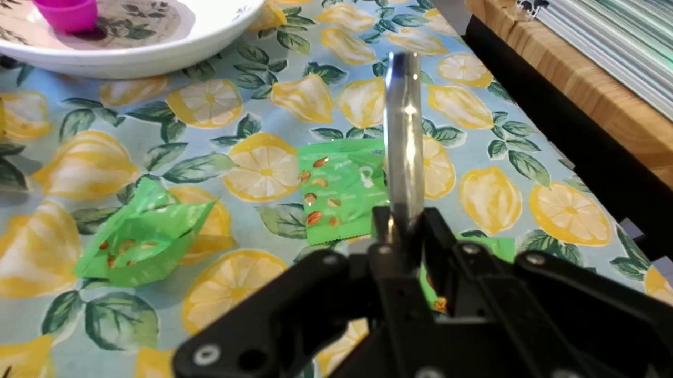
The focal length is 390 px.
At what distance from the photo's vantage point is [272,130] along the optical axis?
1.243 feet

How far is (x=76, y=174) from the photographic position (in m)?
0.30

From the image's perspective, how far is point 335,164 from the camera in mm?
345

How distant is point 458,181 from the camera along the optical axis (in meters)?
0.38

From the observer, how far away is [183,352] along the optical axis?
0.08 m

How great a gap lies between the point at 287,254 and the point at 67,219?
0.545 feet

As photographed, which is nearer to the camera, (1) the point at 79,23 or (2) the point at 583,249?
(2) the point at 583,249

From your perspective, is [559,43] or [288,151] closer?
[288,151]

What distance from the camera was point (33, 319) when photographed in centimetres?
25.4

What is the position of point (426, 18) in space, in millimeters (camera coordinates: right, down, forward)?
(133, -259, 583)

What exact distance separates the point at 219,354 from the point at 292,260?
0.23 metres

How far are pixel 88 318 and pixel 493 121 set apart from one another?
434 millimetres

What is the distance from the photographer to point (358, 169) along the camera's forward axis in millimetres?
340

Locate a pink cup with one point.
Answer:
(69,12)

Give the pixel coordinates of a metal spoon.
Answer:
(404,136)

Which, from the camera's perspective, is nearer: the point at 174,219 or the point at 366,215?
the point at 174,219

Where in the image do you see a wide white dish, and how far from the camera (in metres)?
(210, 31), 0.360 metres

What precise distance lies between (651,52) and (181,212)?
481 mm

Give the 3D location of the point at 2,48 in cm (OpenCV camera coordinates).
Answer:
(-27.3, -11.6, 31.5)

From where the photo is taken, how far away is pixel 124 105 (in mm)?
374
